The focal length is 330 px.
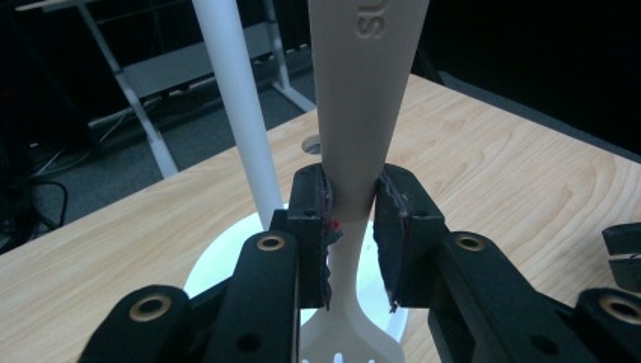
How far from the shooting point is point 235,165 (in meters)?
0.455

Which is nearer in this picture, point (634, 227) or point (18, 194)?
point (634, 227)

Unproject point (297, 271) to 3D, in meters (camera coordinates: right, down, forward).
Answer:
(-0.004, 0.018, 0.064)

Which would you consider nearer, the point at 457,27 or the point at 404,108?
the point at 404,108

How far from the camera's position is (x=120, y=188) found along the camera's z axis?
1.308m

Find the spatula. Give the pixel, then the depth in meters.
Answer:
[363,91], 0.069 meters

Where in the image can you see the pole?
(230, 97)

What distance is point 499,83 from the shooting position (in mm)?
1420

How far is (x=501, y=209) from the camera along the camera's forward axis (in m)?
0.346

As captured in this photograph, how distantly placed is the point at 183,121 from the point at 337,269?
5.694 feet

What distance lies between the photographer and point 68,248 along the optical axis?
0.376 m

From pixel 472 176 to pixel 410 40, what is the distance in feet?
1.200

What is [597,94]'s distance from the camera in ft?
3.758

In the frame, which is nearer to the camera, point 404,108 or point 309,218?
point 309,218

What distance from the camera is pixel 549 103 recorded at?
50.77 inches

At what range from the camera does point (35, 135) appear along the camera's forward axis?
4.792ft

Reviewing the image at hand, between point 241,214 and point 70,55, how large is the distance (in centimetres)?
161.3

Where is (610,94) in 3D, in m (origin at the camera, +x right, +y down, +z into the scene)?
(1.002, -0.298, 1.119)

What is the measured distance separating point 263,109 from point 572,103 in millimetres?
1337
